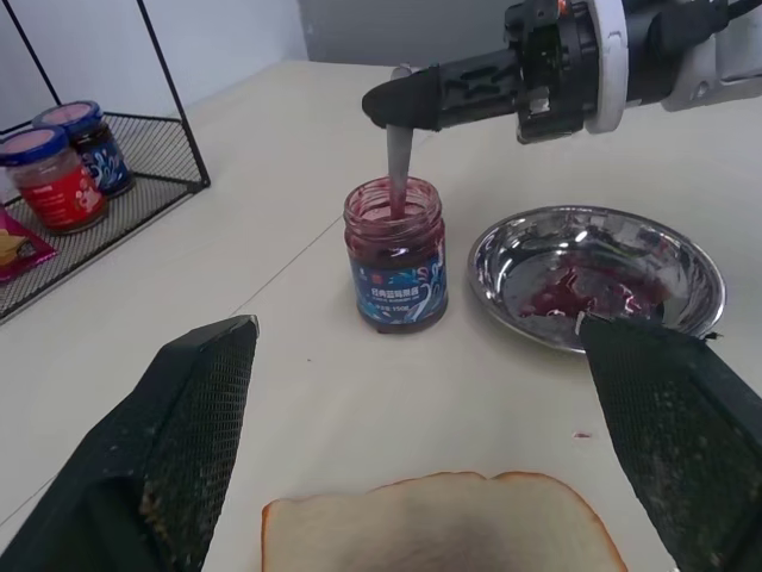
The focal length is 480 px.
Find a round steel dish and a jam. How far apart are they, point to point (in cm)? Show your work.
Round steel dish: at (597, 275), depth ≈ 29.4 cm
Jam: at (395, 201), depth ≈ 25.4 cm
Difference in the image plane ≈ 13.3 cm
Depth difference = 29.4 − 25.4 = 4.0 cm
Total distance = √(difference in the image plane² + depth difference²) = √(13.3² + 4.0²) = 13.9 cm
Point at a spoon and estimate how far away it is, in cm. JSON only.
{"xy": [398, 160], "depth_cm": 24.3}
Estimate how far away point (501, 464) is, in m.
0.211
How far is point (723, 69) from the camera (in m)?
0.186
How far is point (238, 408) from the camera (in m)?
0.089
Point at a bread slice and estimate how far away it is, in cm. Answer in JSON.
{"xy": [444, 523], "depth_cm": 18.7}
